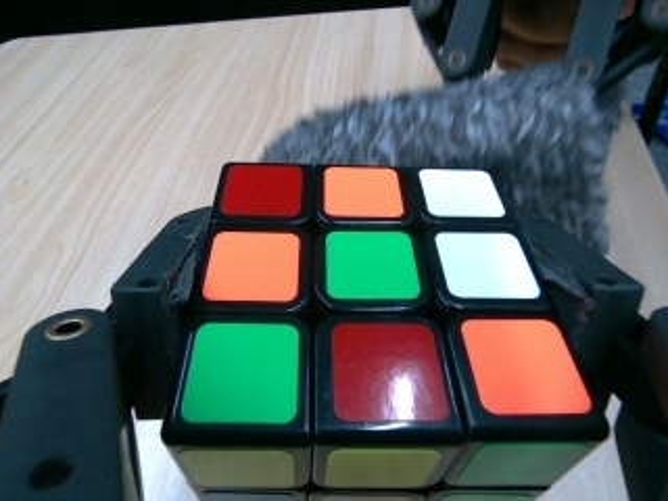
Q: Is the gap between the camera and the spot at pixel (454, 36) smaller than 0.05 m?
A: no
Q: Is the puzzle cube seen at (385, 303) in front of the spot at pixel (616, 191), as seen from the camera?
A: yes
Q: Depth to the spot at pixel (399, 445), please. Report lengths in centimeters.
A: 6.4 cm
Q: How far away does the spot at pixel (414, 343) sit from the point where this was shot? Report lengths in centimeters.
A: 7.3 cm
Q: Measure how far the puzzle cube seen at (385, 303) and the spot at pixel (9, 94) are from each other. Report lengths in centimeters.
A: 48.9 cm
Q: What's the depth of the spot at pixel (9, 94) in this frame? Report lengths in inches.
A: 16.4 in
